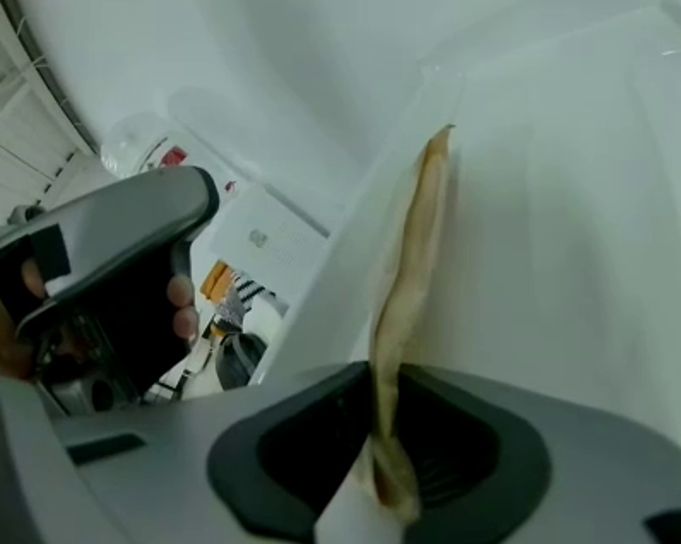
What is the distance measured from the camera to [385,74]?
31.7cm

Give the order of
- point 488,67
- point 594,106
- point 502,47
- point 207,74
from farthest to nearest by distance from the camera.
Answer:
1. point 207,74
2. point 488,67
3. point 502,47
4. point 594,106

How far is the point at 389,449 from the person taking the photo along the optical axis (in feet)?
0.337

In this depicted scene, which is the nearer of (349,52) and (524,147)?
(524,147)

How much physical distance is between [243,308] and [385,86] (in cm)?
129.0

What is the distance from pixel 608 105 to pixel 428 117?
16.6 cm

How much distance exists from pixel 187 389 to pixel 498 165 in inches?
151.01

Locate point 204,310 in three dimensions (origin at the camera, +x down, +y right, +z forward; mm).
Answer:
(513, -1766, 3324)

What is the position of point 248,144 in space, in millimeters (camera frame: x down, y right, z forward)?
(-369, -285, 721)

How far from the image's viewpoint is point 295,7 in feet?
0.904

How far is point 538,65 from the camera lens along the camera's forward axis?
0.143 metres

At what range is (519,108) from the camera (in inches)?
5.80

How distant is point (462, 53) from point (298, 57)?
0.944 ft

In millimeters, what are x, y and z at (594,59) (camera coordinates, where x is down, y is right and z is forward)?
(-164, 188, 98)

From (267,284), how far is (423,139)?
821 mm

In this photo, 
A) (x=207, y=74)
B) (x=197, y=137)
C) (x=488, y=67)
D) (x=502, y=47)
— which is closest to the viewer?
(x=502, y=47)

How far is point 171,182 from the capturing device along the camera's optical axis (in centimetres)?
9.8

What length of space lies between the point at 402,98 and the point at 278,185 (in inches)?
24.60

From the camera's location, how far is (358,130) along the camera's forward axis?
45.9cm

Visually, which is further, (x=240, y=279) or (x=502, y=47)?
(x=240, y=279)

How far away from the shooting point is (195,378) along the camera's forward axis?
3.007m

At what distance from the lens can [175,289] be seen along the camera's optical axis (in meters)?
0.140

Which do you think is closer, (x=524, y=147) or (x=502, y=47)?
(x=524, y=147)
